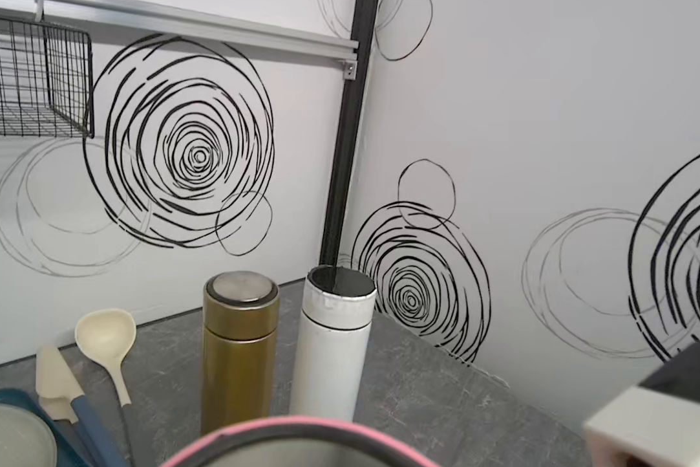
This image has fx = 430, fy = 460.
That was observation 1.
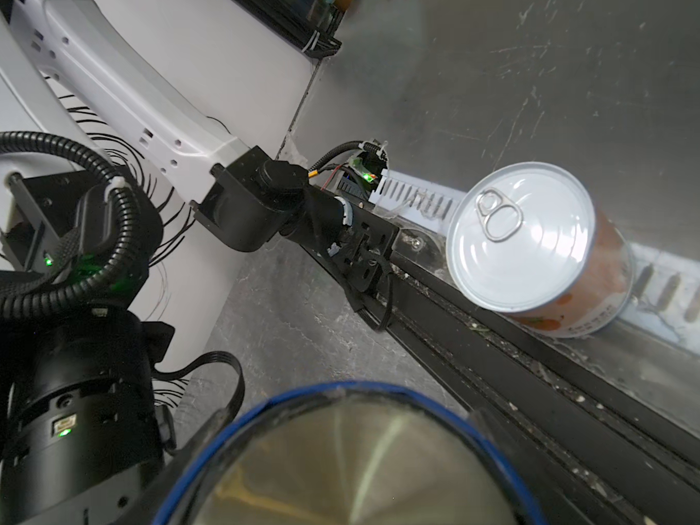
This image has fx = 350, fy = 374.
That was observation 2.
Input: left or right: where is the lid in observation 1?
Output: left
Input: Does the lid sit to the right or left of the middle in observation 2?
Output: right
